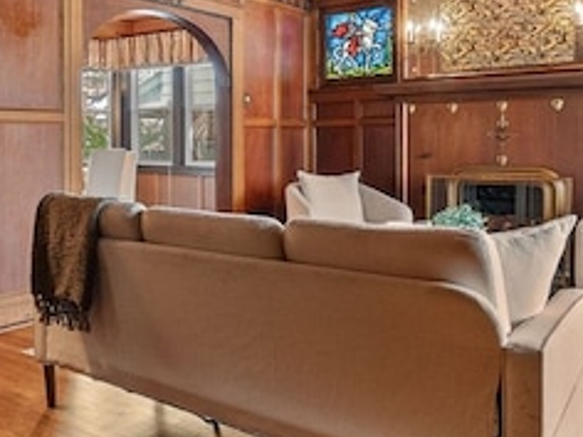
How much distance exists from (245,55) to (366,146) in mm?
1491

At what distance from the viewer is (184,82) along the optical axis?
760 cm

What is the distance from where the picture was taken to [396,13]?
246 inches

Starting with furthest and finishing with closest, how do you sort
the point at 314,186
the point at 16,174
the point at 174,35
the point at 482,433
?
the point at 174,35 → the point at 314,186 → the point at 16,174 → the point at 482,433

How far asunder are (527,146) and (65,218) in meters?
4.15

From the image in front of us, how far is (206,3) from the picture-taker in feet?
18.4

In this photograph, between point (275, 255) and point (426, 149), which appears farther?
point (426, 149)

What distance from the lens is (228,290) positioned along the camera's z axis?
2294mm

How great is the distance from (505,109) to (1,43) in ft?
13.0

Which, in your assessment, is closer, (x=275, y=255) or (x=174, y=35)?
(x=275, y=255)

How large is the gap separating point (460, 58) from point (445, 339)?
4.53m

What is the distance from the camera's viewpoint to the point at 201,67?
746cm

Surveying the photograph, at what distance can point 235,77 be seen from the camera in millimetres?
5992

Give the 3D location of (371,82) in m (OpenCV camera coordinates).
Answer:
(0.72, -1.32, 6.66)

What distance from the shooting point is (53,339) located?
2.85 metres

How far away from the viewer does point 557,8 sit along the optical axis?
559 cm

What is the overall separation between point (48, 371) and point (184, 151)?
498cm

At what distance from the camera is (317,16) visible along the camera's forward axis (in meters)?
6.91

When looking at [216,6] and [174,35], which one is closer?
[216,6]

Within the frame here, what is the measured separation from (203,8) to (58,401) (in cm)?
366

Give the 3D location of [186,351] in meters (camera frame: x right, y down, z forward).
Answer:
(-0.39, 0.46, 2.44)

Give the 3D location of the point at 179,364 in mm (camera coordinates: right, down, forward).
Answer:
(-416, 514, 2464)

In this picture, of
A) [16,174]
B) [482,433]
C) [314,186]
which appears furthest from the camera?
[314,186]
